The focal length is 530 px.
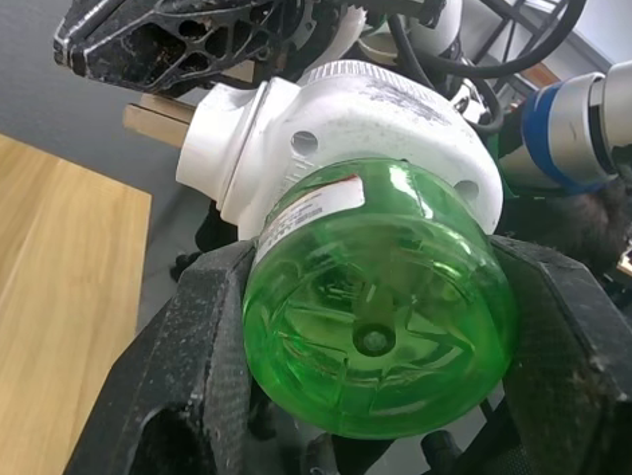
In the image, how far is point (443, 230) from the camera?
3.06 inches

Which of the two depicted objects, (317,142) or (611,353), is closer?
(611,353)

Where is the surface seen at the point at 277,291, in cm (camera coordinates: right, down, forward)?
(-0.6, 0.8, 8.3)

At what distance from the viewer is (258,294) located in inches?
3.33

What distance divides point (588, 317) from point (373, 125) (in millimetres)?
55

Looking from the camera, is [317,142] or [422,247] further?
[317,142]

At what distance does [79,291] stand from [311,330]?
15.47 inches

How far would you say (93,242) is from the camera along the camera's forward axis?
0.486m

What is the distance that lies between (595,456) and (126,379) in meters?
0.056

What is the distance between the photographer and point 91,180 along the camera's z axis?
55.8 centimetres

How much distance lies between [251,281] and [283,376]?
17 mm

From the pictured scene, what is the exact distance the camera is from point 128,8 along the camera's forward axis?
110 millimetres

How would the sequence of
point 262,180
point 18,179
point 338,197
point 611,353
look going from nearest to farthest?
point 611,353
point 338,197
point 262,180
point 18,179

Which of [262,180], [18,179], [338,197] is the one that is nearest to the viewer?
[338,197]

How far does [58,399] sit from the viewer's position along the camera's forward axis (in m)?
0.346

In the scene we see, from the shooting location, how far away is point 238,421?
0.077m

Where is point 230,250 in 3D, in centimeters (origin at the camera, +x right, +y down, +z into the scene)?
(-1.6, 0.2, 9.8)

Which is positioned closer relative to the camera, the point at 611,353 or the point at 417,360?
the point at 611,353

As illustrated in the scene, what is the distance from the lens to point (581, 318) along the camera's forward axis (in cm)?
6.7

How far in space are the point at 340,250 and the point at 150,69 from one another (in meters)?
0.072

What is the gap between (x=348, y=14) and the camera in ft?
0.536

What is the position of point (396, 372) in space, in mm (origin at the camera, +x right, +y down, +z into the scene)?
(13, 22, 88)

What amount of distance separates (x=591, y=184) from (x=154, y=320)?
309 mm
